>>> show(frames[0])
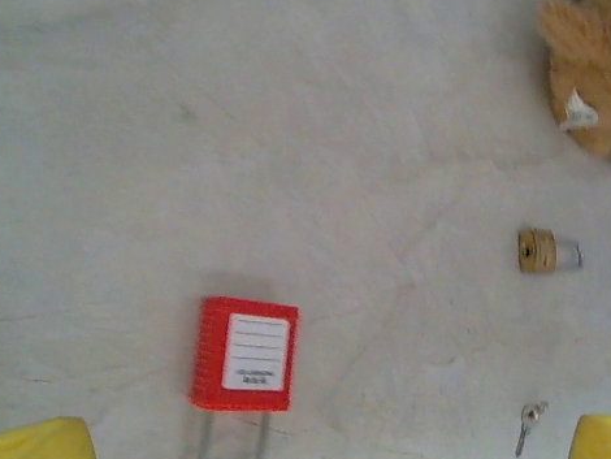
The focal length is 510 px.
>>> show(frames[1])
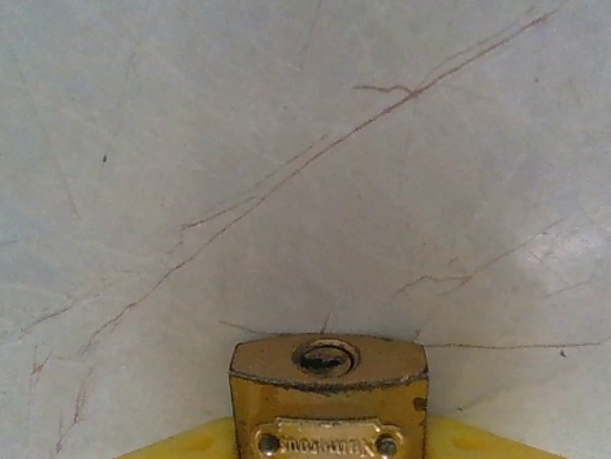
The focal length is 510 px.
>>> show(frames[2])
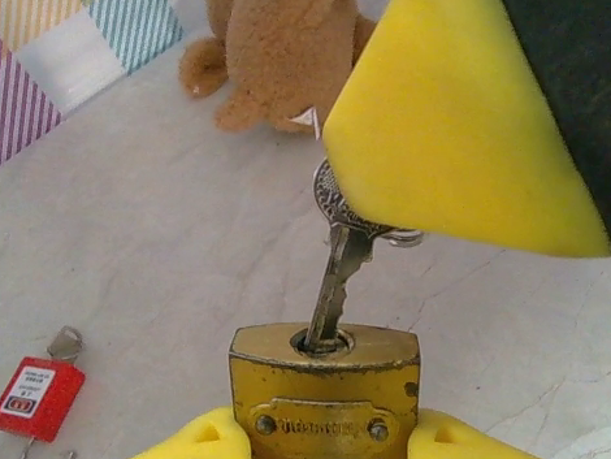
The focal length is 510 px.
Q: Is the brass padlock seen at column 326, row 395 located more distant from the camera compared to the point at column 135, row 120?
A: no
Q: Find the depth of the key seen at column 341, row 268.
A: ~8.5 centimetres
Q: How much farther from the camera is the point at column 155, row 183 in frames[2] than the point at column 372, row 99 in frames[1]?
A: 38.5 centimetres
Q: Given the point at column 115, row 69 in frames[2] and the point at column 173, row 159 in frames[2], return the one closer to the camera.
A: the point at column 173, row 159 in frames[2]
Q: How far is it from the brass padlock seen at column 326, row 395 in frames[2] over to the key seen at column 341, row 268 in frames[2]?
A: ~2.1 centimetres
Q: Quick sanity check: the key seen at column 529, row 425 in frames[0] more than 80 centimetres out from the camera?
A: no
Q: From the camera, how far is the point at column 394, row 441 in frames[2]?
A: ~8.1 centimetres
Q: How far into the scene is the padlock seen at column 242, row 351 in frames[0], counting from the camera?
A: ~20.7 centimetres
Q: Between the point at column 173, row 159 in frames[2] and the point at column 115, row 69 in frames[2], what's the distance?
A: ~20.2 centimetres
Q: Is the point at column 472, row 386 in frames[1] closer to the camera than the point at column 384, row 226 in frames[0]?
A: yes
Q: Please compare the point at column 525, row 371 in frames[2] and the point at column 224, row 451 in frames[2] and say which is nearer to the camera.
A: the point at column 224, row 451 in frames[2]
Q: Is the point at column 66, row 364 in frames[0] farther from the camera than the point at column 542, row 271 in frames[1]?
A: yes
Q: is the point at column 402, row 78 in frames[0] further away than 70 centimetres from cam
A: no
